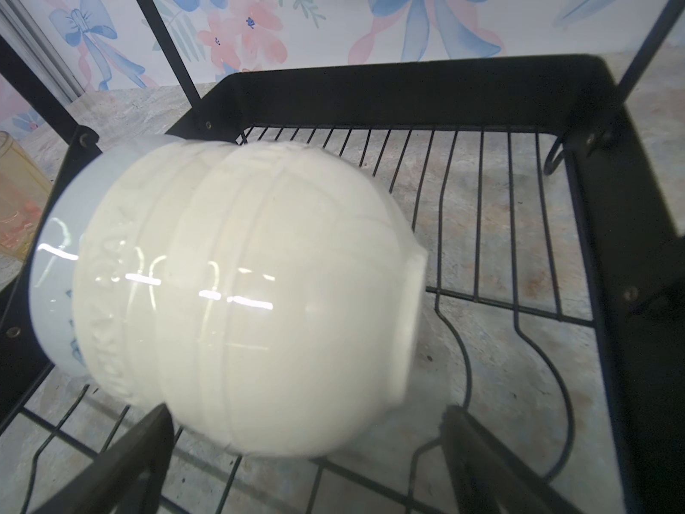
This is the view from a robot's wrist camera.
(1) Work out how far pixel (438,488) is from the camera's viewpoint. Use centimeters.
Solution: 13.4 cm from the camera.
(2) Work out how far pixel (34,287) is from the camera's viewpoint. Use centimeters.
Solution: 8.0 cm from the camera.
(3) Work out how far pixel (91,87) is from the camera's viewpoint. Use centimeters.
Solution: 53.5 cm from the camera.
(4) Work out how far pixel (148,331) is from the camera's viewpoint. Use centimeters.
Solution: 7.1 cm from the camera.
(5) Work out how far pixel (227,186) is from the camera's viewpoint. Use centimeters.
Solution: 8.1 cm from the camera.
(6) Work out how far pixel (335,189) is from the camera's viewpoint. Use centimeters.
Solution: 8.5 cm from the camera.
